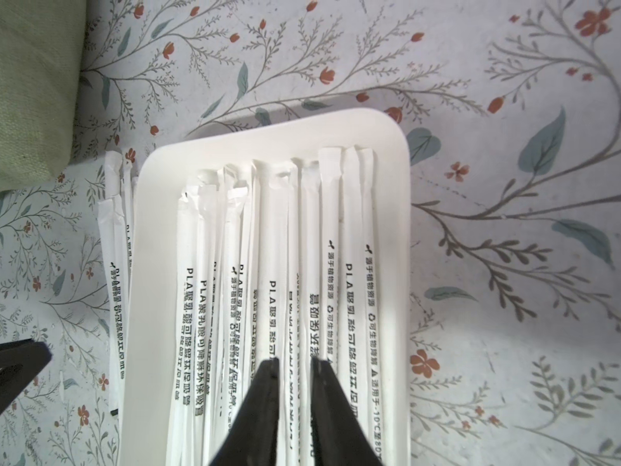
How far is pixel 291,168 from where the picture was taken?
About 18.2 centimeters.

How far back from the lens is pixel 347,61?
About 17.9 centimeters.

Find the distance between pixel 562,89 and the camera.
About 13.9 centimeters.

I need to know: is pixel 531,225 nearer the camera than pixel 132,81 is? (Y/N)
Y.

What is the direct line distance between pixel 132,81 and pixel 562,89?
About 34.8 centimeters.

So how far away from us is pixel 141,37 in this picture?
About 26.0 centimeters.

